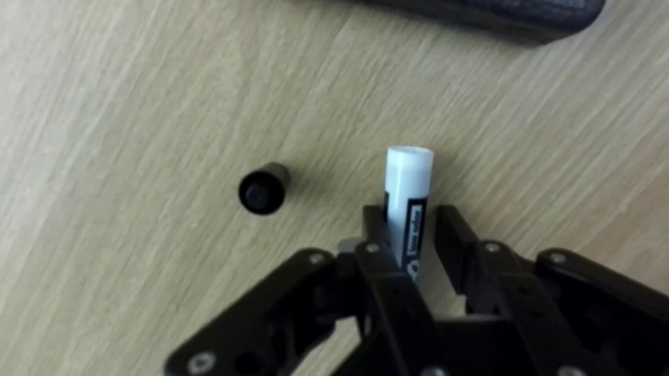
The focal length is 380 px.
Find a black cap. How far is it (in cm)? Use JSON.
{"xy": [263, 186], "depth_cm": 15.1}
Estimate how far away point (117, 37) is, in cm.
17.1
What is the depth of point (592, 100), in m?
0.163
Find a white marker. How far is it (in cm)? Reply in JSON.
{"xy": [410, 160], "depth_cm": 15.6}
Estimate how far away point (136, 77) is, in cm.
17.4
